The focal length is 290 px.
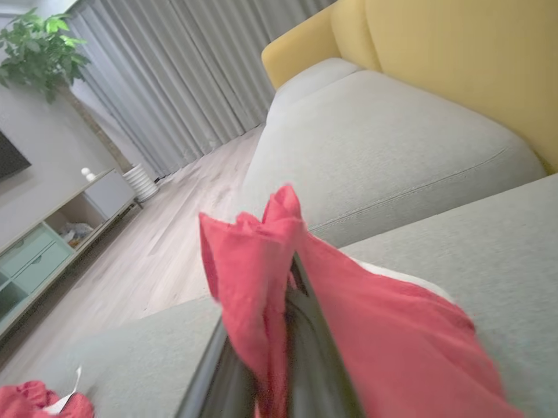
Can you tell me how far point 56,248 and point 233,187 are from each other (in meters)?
1.350

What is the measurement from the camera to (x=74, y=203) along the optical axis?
2.414 meters

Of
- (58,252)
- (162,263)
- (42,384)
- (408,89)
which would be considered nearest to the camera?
(42,384)

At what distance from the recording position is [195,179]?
284.8cm

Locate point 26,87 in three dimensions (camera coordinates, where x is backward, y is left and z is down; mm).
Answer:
(-2609, 2345, -1137)

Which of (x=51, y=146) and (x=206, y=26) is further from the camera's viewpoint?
(x=206, y=26)

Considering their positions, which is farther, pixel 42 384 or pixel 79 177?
pixel 79 177

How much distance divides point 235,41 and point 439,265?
3465 mm

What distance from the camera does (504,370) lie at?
16.1cm

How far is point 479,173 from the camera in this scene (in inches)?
16.73

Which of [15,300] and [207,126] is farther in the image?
[207,126]

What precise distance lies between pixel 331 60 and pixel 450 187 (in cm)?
198.6

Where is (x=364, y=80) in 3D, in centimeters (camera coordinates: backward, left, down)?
(-108.9, -31.1, -46.4)

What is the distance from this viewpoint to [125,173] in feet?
10.106

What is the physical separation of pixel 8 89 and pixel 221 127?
6.590ft

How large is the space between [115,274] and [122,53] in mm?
2668

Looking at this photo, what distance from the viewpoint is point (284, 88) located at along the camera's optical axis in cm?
211.8

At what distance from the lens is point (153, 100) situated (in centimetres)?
344.2

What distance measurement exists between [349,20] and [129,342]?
1.668 m

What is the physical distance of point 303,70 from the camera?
8.071 ft

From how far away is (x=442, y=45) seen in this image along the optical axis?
64.8cm

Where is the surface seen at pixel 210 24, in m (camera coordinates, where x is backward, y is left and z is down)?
(-3.071, 0.713, -1.908)

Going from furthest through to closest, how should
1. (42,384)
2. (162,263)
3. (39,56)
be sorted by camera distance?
1. (39,56)
2. (162,263)
3. (42,384)
